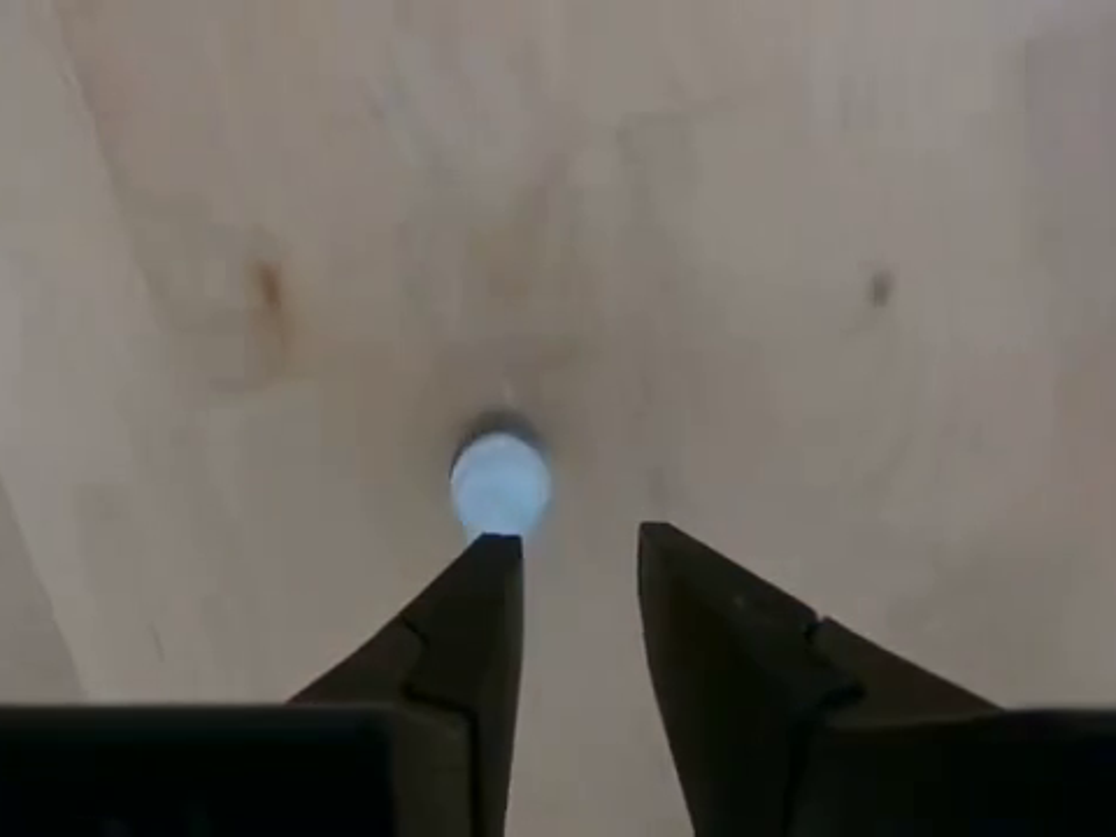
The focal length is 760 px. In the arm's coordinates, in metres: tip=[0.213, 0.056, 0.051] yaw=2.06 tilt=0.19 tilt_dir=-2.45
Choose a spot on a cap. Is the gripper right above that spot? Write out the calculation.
Cap: at (503, 484)
Spot straight below the gripper: (567, 467)
Error right in the picture ~ -0.013 m
Error up in the picture ~ 0.001 m
Picture right, in the arm's axes = (cos(yaw), sin(yaw)) = (cos(2.06), sin(2.06)) = (-0.470, 0.883)
Picture up, in the arm's axes = (-sin(yaw), cos(yaw)) = (-0.883, -0.470)
Move = error right * picture right + error up * picture up = -0.013 * (-0.470, 0.883) + 0.001 * (-0.883, -0.470) = (0.005, -0.012) m
Goal = tip + move = (0.213, 0.056) + (0.005, -0.012) = (0.218, 0.044) m
Distance to move = sqrt(0.005**2 + (-0.012)**2) = 0.013 m
Lined up (within 0.02 m)? 0.013 < 0.02, so yes
